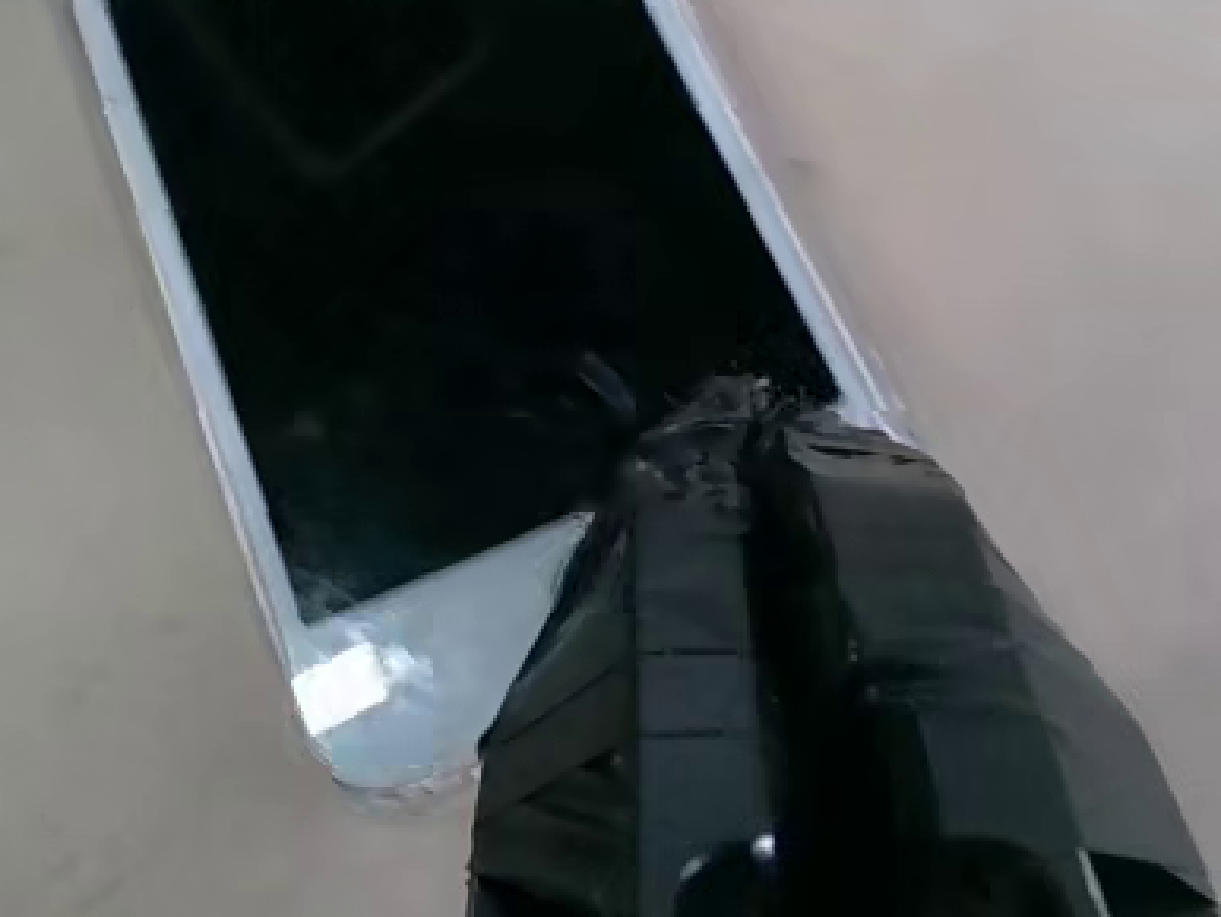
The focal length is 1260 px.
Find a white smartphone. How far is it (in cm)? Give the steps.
Position in the image: (365, 83)
Edges: (161, 292), (722, 85)
Apparent size = √((722 − 161)² + (292 − 85)²) = 598 px
Real size ≈ 6.2 cm
Distance = focal length × real size ÷ apparent size = 1260 × 6.2 ÷ 598 = 13.1 cm
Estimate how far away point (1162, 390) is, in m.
0.125
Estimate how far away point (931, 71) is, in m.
0.135
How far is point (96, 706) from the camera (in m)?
0.120
